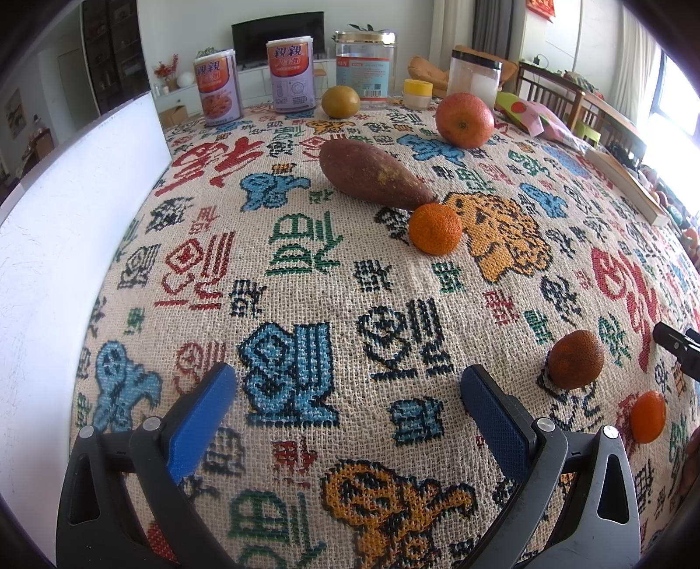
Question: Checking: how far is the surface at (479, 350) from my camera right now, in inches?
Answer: 4.7 inches.

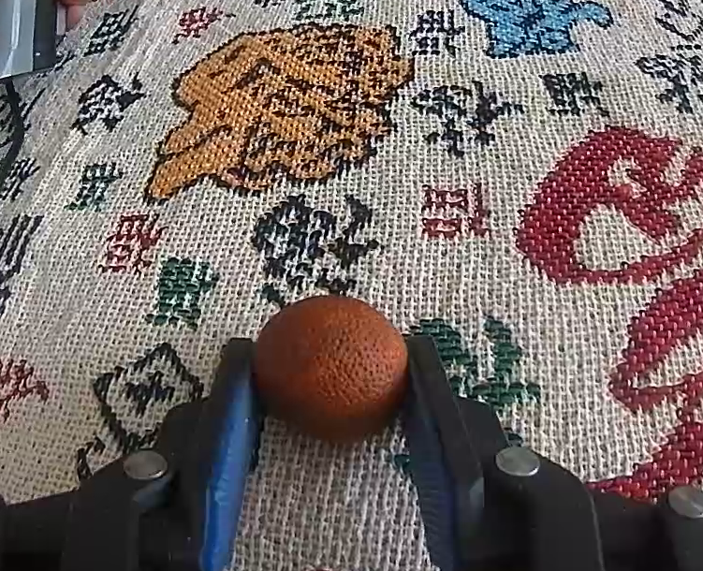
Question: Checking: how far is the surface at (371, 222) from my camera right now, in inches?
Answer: 6.3 inches.

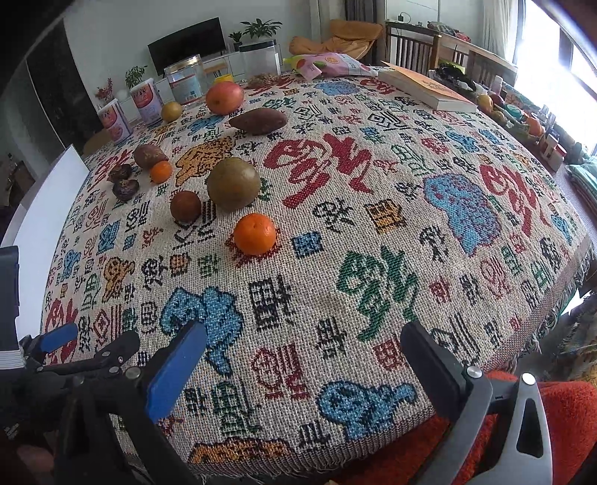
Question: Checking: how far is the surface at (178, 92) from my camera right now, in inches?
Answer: 14.7 inches.

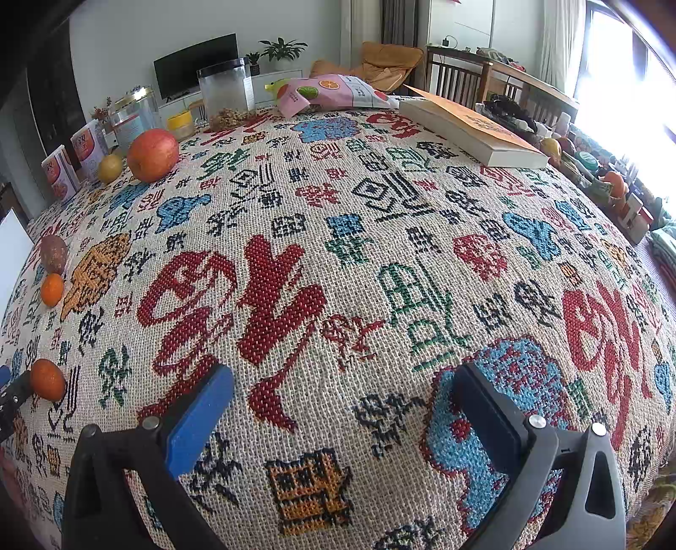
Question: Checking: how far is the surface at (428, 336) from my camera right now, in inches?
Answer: 4.9 inches.

